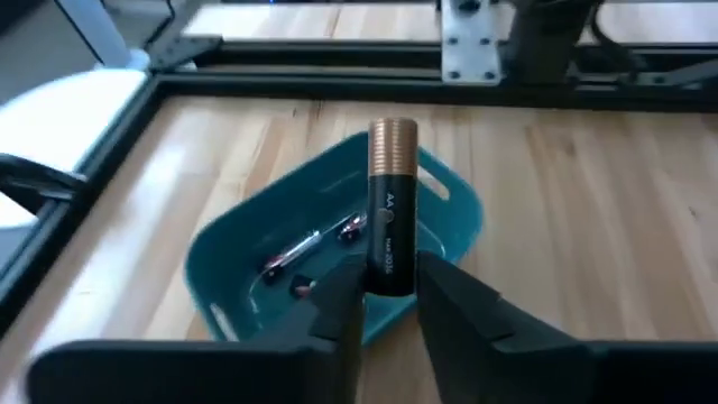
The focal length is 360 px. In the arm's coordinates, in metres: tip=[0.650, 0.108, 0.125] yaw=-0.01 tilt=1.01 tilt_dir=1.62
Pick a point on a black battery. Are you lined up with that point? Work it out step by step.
Black battery: pixel (392, 213)
Spot straight below the gripper: (394, 268)
Offset right in the image: about 0.001 m
Offset up in the image: about 0.009 m
Image right, in the arm's axes = (cos(yaw), sin(yaw)) = (cos(-0.01), sin(-0.01)) = (1.000, -0.010)
Image up, in the arm's axes = (-sin(yaw), cos(yaw)) = (0.010, 1.000)
Move = offset right * image right + offset up * image up = 0.001 * (1.000, -0.010) + 0.009 * (0.010, 1.000) = (0.001, 0.009) m
Goal = tip + move = (0.650, 0.108) + (0.001, 0.009) = (0.651, 0.117) m
Distance to move = sqrt(0.001^2 + 0.009^2) = 0.009 m
Lined up (within 0.02 m)? 0.009 < 0.02, so yes
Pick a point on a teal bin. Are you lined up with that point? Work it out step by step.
Teal bin: pixel (235, 264)
Spot straight below the gripper: (394, 268)
Offset right in the image: about -0.100 m
Offset up in the image: about 0.059 m
Image right, in the arm's axes = (cos(yaw), sin(yaw)) = (cos(-0.01), sin(-0.01)) = (1.000, -0.010)
Image up, in the arm's axes = (-sin(yaw), cos(yaw)) = (0.010, 1.000)
Move = offset right * image right + offset up * image up = -0.100 * (1.000, -0.010) + 0.059 * (0.010, 1.000) = (-0.099, 0.060) m
Goal = tip + move = (0.650, 0.108) + (-0.099, 0.060) = (0.551, 0.168) m
Distance to move = sqrt((-0.099)^2 + 0.060^2) = 0.116 m
Lined up (within 0.02 m)? 0.116 >= 0.02, so no
